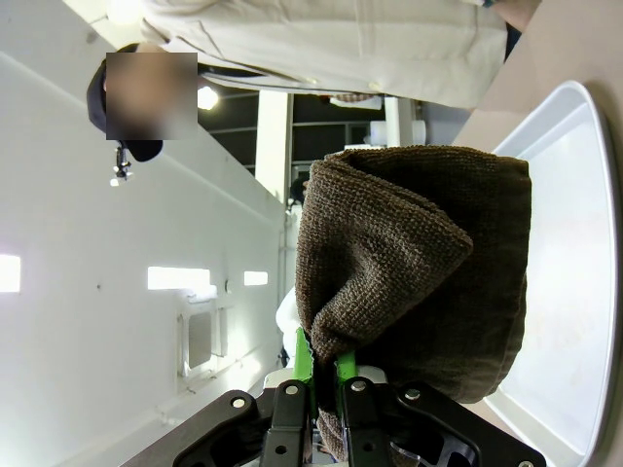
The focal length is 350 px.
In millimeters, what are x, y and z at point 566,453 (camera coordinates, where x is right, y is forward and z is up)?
(246, 223, -197)

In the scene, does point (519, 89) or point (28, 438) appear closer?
point (519, 89)

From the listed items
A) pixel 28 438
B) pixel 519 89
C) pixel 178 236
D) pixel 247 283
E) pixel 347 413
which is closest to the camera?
pixel 347 413

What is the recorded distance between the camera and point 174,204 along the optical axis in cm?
284.7

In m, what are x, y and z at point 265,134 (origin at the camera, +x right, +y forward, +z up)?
(-0.610, 5.332, 1.709)

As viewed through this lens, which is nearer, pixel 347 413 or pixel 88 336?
pixel 347 413

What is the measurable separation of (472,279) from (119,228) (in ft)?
8.13

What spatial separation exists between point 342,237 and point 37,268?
2.03 meters

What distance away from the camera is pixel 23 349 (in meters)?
1.37

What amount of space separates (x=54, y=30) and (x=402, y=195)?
8.273ft

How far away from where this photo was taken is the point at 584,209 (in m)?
0.26

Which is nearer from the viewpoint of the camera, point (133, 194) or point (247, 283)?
point (133, 194)

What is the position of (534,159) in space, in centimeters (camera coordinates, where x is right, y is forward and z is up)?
(27.2, 35.0, 10.1)

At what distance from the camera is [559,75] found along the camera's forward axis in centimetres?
26.7

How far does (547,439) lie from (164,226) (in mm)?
2832

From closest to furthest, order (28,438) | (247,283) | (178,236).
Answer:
(28,438), (178,236), (247,283)

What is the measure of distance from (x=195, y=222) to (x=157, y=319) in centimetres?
100.4

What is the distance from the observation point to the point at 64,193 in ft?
5.73

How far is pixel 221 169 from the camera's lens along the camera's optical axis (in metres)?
3.69

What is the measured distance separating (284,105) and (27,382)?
5082 mm

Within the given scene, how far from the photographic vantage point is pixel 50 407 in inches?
57.14

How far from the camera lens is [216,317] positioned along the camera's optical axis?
339.5cm

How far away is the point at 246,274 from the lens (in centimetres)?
413.8
